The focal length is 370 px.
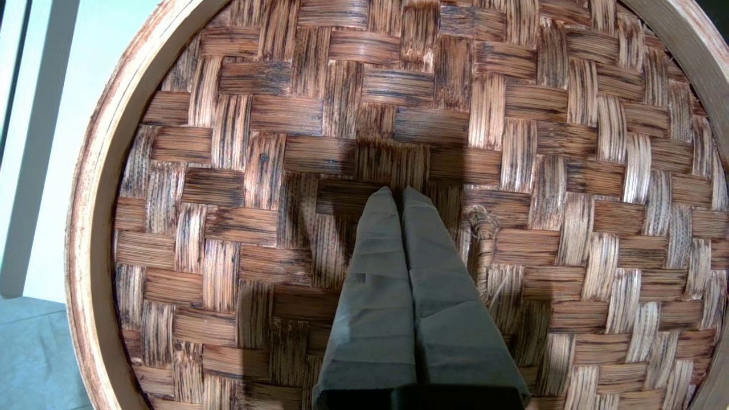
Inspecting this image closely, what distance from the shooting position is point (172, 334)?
130mm

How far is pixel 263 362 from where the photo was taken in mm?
130

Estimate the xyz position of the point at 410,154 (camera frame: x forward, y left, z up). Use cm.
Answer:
(12.6, -1.5, 1.8)

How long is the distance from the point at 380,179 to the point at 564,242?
70mm

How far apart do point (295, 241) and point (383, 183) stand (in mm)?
36

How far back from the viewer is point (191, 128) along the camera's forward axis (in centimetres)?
12.4

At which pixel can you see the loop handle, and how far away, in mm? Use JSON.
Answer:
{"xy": [483, 228], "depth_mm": 128}

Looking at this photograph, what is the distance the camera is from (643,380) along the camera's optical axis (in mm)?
141

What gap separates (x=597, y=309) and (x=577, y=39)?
0.328 feet

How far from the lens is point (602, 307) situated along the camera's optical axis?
13.5 cm

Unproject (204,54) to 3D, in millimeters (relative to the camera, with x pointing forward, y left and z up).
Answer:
(125, 55, 52)

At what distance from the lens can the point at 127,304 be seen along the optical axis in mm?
131

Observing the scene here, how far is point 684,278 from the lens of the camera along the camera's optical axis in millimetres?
141

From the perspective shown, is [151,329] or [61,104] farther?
[61,104]

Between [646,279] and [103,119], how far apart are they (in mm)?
199

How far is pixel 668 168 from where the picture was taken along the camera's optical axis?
0.459ft
